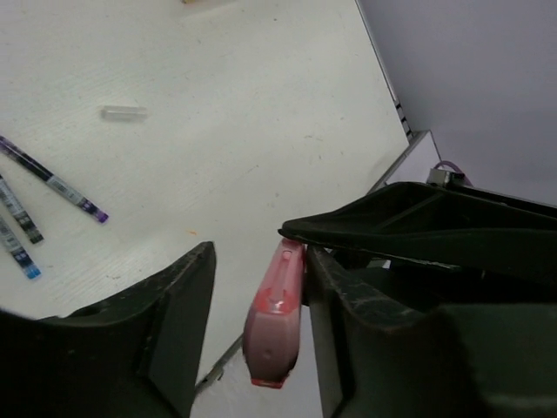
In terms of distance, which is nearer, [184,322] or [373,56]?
[184,322]

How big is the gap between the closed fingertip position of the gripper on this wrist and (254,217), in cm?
28.7

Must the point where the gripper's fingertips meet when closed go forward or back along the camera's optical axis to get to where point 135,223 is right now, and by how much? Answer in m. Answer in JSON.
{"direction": "forward", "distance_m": 0.194}

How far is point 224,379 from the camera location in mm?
405

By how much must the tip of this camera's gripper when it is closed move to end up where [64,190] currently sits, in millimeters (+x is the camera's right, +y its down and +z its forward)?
(-177, -36, 149)

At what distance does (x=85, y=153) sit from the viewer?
316 mm

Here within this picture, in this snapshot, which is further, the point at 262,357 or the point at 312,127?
the point at 312,127

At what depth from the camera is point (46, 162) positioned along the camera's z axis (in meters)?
0.296

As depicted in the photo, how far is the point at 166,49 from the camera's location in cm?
36.3

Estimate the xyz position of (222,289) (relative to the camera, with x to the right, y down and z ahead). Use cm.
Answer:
(-5.9, 9.2, 40.6)

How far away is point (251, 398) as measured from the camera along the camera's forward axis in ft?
1.406

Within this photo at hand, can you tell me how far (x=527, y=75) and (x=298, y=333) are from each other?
645 millimetres

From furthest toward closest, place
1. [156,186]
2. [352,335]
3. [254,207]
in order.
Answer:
[254,207] > [156,186] > [352,335]

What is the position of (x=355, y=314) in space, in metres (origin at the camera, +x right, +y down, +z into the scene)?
(0.017, 0.021, 0.071)

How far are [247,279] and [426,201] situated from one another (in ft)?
0.990

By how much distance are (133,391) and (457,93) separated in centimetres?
70.1

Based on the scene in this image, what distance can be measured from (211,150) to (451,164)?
21.44 inches

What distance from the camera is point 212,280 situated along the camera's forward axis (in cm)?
14.9

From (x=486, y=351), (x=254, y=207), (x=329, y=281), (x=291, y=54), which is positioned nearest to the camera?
(x=486, y=351)

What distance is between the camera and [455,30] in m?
0.553

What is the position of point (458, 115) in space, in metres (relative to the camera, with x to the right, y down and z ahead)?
(0.351, -0.182, 0.638)

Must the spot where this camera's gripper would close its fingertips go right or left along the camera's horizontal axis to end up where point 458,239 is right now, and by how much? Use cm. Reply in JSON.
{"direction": "right", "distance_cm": 7.5}

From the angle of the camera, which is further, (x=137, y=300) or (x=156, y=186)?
(x=156, y=186)

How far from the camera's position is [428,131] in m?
0.693

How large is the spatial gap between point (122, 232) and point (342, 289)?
0.296 m

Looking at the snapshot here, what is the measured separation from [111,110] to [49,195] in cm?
9.8

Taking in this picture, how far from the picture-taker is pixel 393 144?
2.066 feet
